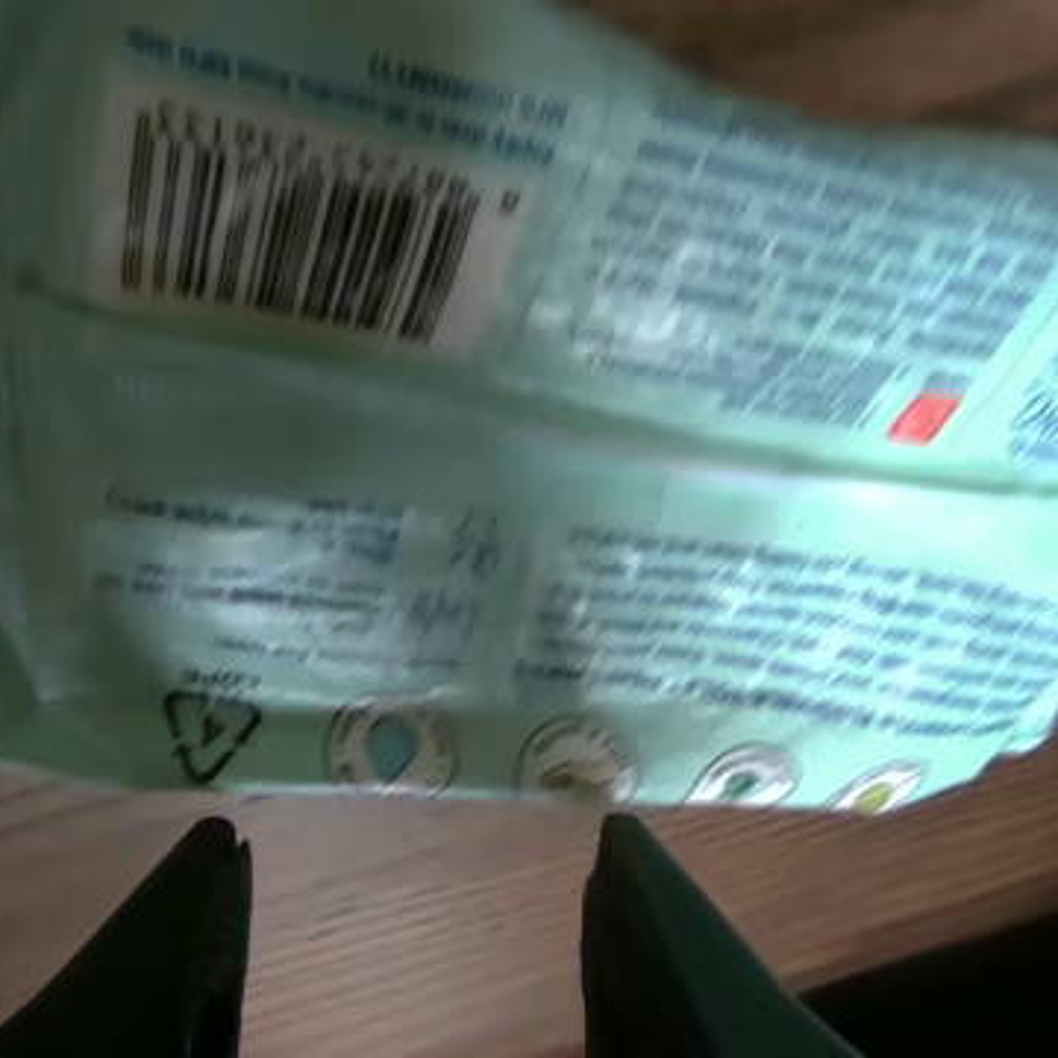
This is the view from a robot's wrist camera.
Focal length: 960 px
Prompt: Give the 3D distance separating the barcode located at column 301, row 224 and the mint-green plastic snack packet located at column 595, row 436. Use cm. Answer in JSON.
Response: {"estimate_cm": 2.9}

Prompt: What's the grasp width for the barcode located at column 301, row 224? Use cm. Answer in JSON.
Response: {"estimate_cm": 1.3}

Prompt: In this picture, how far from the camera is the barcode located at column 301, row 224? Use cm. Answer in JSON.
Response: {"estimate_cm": 6.4}

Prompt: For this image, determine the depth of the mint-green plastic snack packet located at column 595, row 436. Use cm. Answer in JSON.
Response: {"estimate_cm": 7.7}

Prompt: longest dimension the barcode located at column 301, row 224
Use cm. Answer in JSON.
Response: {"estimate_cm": 2.7}

